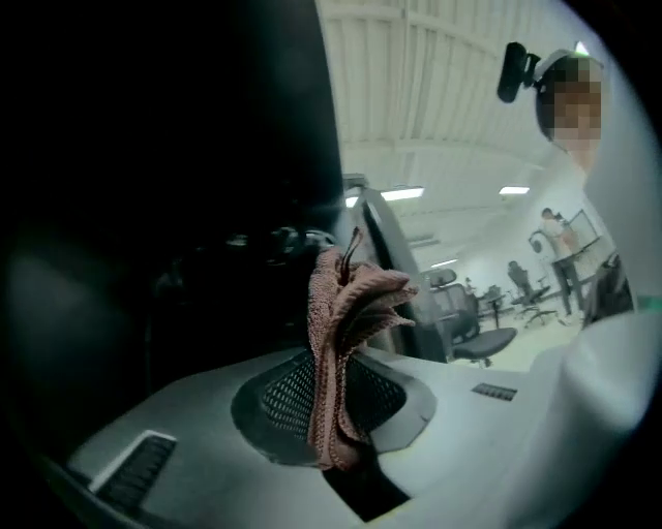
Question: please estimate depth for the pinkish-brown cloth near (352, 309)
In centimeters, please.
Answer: The camera is 9.4 centimeters from the pinkish-brown cloth near (352, 309).

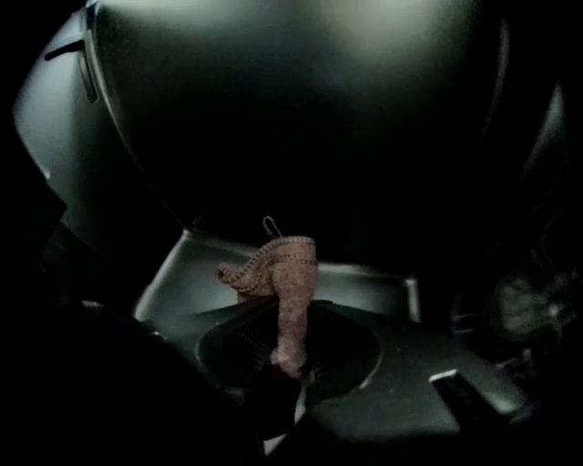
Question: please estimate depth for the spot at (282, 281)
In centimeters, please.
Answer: The camera is 9.5 centimeters from the spot at (282, 281).

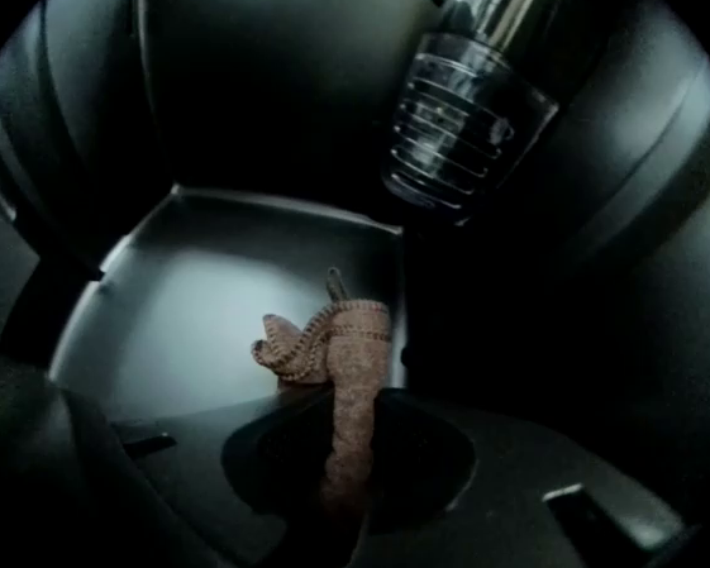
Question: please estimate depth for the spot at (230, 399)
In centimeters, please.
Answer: The camera is 10.4 centimeters from the spot at (230, 399).

